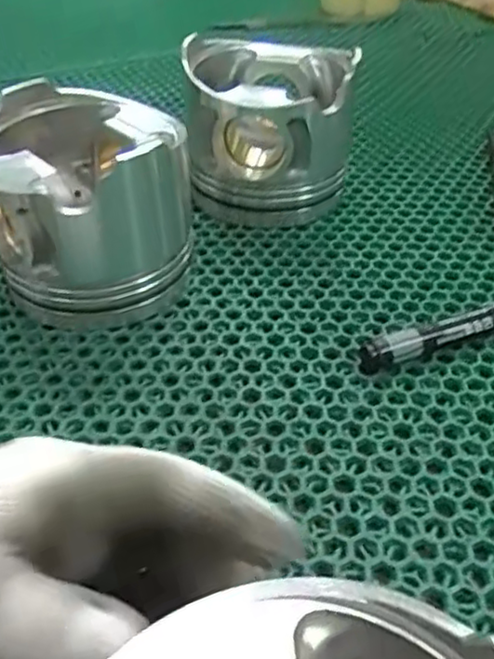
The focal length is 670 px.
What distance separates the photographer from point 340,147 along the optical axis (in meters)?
0.430

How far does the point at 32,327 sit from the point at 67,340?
23mm

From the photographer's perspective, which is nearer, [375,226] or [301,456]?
[301,456]

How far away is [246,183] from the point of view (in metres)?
0.424

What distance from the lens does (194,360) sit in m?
0.349

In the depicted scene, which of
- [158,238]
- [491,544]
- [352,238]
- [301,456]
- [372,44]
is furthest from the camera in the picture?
[372,44]

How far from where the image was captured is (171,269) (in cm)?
36.4

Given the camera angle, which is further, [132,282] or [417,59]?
[417,59]

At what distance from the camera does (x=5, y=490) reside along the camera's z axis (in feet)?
0.641

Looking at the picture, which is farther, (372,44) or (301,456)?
(372,44)

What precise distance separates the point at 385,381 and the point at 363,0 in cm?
56.7

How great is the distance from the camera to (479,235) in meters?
0.439

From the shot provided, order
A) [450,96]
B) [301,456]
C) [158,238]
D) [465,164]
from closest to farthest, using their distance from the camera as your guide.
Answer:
1. [301,456]
2. [158,238]
3. [465,164]
4. [450,96]

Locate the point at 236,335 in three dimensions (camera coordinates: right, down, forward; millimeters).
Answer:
(-6, 3, 363)

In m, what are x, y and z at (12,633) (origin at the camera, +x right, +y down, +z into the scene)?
(-0.060, 0.078, 0.175)

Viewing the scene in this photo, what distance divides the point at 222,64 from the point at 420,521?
32.1 cm

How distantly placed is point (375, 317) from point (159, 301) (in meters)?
0.121

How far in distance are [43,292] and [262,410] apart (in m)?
0.133

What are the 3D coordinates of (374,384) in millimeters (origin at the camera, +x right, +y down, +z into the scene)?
(64, 28, 337)

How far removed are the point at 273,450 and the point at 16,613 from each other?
150 millimetres

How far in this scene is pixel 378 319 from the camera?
0.374 m

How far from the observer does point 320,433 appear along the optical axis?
316mm

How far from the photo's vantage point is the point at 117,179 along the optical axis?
308 mm
